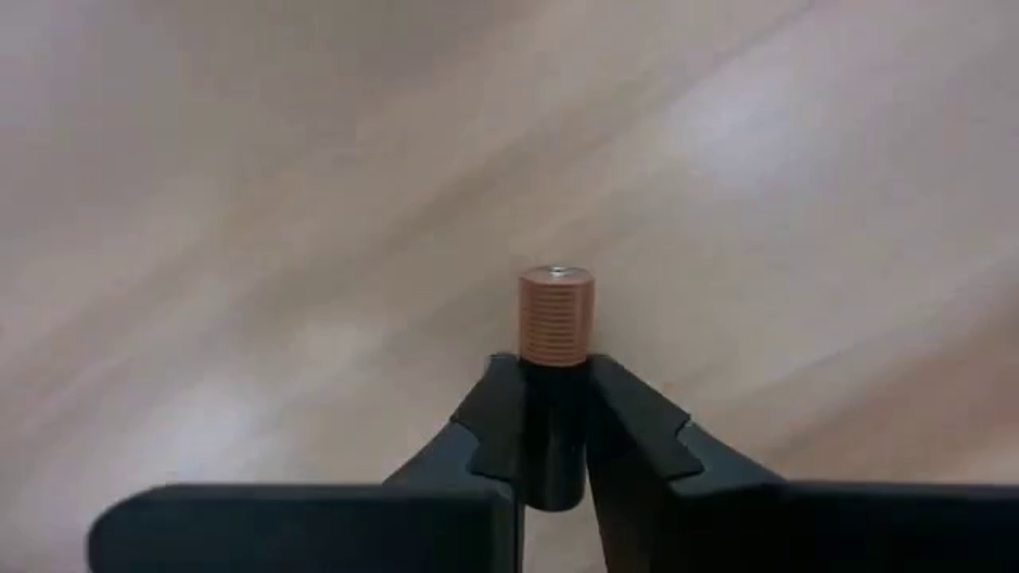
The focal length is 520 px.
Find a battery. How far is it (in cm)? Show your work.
Pixel: (556, 312)
Edge pixels: (519, 316), (593, 316)
Size in the image = 593 - 519 = 74 px
True size ≈ 1.4 cm
Depth = focal length * true size / size in the image = 520 * 1.4 / 74 = 9.8 cm
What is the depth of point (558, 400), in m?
0.097
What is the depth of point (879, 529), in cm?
3.6
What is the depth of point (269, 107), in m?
0.107
